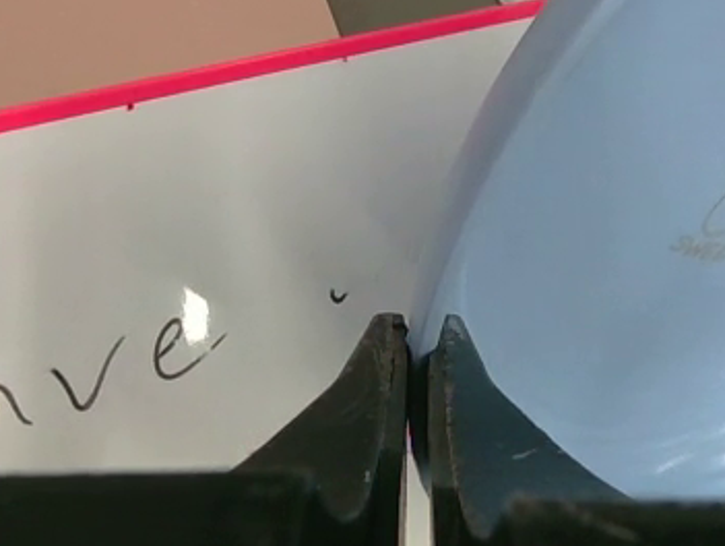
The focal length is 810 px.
**Question:** what is distance of point x=234, y=44 to the camera
A rough figure will do. Tell me briefly.
**Answer:** About 457 mm.

**Question:** Quick sanity check: point x=213, y=178 more than 430 mm out from the camera? Return a boolean.
**Answer:** false

**Question:** How far away does point x=48, y=63 sit from the point where this was shot? A rough figure will do. Tell me briefly.
**Answer:** Somewhere near 436 mm.

